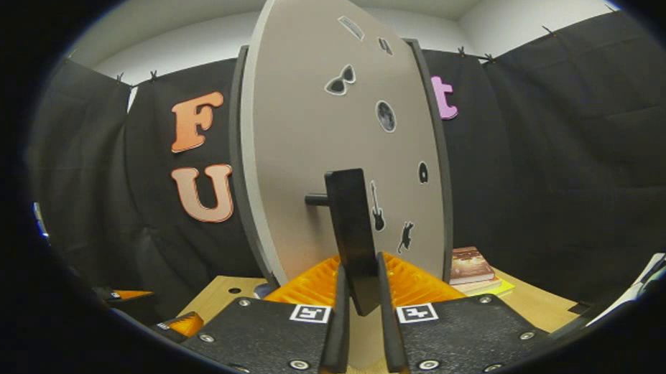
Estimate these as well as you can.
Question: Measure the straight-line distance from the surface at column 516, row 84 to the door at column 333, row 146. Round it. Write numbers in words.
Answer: One hundred two centimetres.

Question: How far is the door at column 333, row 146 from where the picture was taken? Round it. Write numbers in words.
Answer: Fourteen centimetres.

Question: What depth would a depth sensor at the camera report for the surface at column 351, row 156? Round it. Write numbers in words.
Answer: Sixteen centimetres.

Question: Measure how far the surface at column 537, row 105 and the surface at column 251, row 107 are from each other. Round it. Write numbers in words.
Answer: One hundred two centimetres.

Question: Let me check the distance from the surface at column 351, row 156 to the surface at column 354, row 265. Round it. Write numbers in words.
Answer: Eight centimetres.

